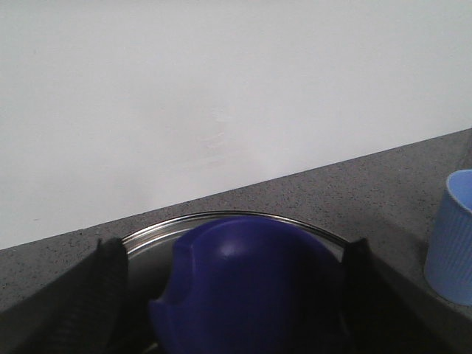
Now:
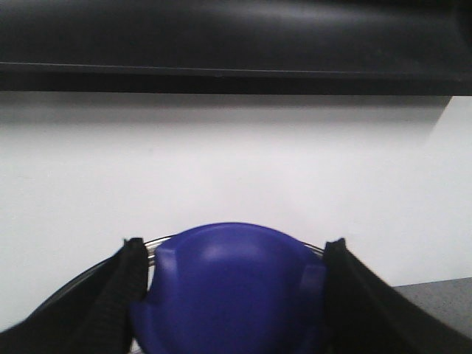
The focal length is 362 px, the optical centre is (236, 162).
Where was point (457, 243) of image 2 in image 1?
[341, 118]
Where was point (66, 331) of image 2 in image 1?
on the gripper
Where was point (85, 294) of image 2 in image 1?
on the gripper
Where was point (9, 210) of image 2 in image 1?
out of view
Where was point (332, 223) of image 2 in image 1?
[191, 105]
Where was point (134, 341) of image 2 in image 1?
on the gripper
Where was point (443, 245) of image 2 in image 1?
[326, 122]
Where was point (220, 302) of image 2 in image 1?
moved
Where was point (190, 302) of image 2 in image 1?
moved
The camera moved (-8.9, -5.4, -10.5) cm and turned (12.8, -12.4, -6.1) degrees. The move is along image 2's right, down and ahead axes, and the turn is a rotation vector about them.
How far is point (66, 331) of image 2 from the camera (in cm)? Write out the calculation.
Match in image 1: it moves with the camera, so can't triangulate
Depth by eye: about 6.5 cm
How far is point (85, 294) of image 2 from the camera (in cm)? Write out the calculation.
Match in image 1: it moves with the camera, so can't triangulate
Depth by eye: about 7.8 cm
